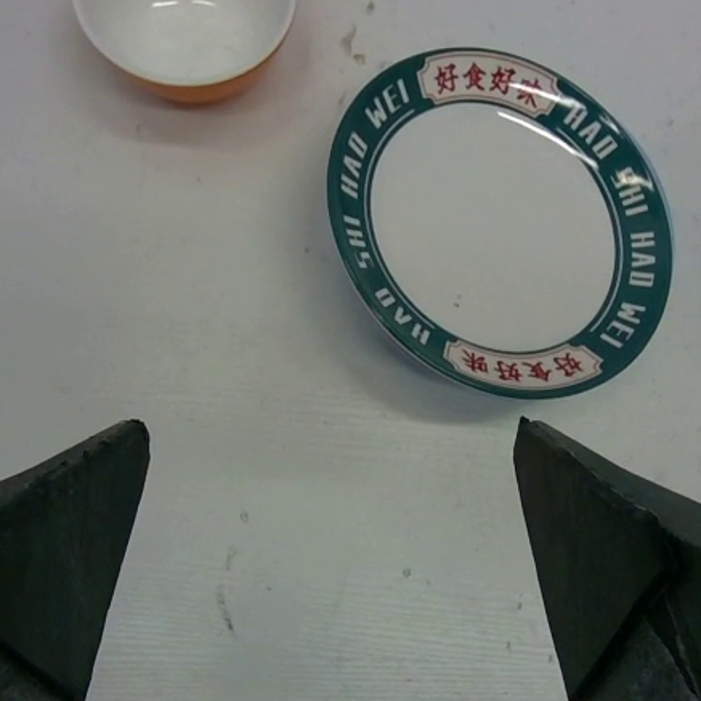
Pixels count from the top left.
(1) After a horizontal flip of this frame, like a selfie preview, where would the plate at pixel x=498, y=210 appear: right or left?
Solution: Left.
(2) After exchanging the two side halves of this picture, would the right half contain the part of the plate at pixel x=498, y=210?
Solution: No.
